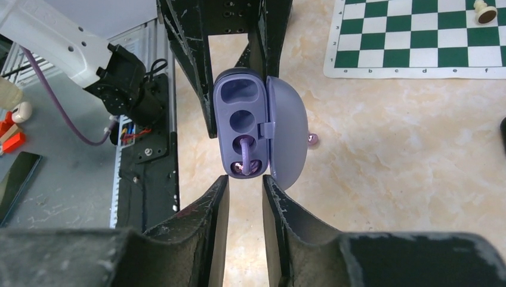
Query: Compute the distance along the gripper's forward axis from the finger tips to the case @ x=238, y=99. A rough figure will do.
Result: 0.02 m
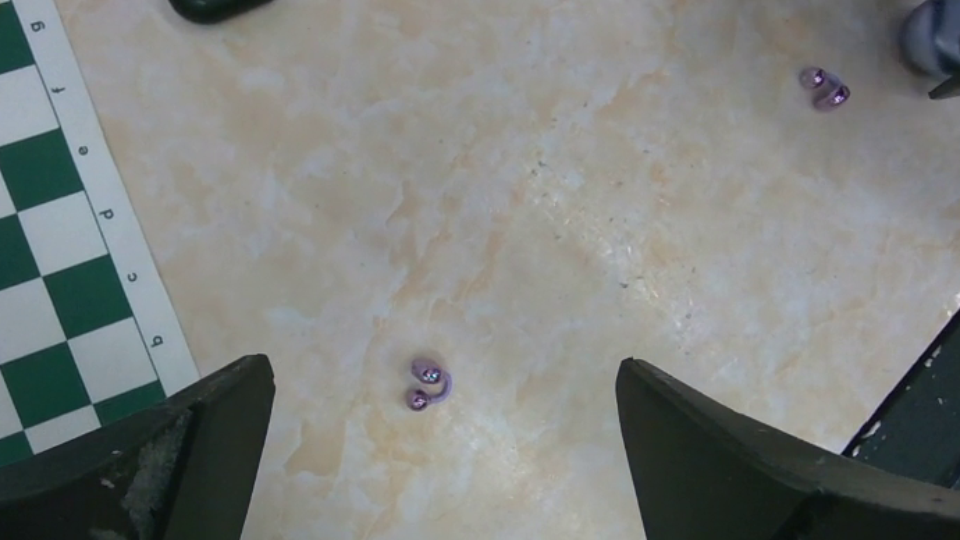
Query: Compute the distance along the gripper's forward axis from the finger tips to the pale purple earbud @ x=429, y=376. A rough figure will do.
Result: 0.10 m
